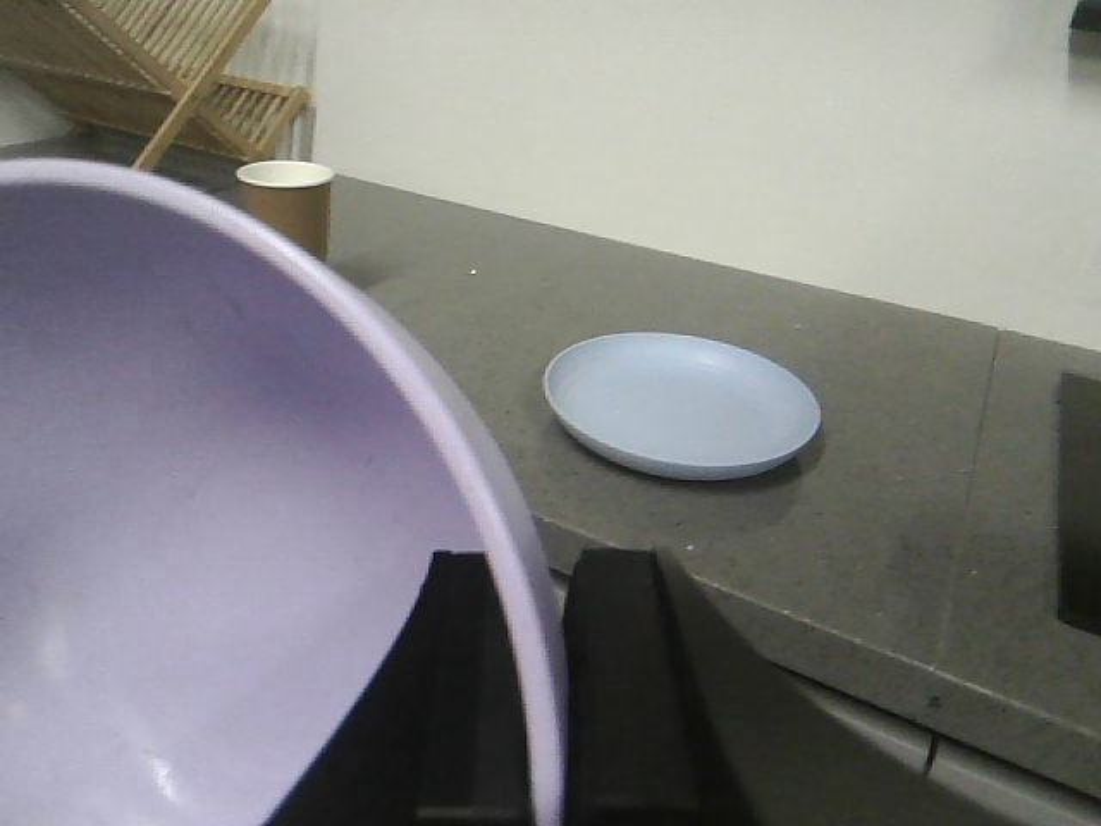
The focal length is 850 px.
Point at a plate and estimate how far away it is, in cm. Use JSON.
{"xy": [683, 405], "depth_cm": 72.6}
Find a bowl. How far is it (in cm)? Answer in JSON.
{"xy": [207, 515], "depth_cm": 15.6}
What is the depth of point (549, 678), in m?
0.086
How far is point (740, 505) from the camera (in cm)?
61.0
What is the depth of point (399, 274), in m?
0.970
